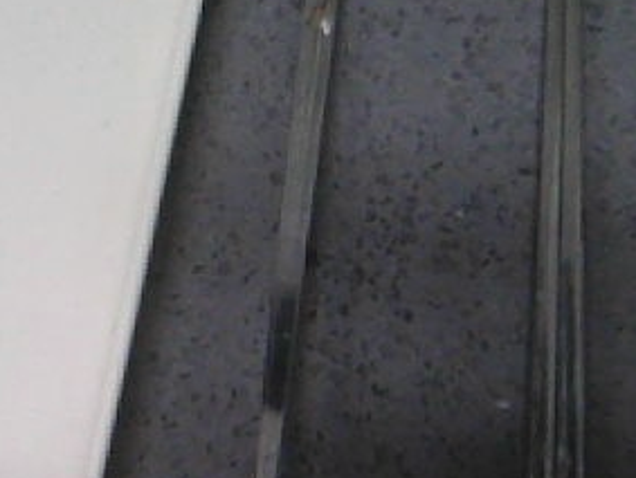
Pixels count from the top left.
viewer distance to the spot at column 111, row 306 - 24.2 cm
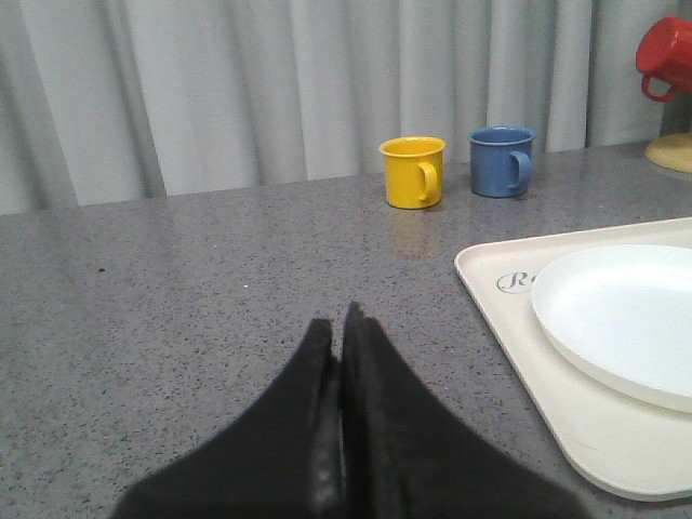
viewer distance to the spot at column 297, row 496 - 5.5 cm
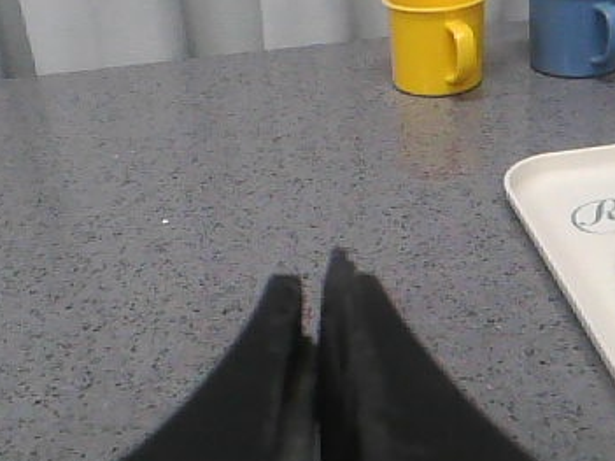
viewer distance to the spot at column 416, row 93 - 61.3 cm
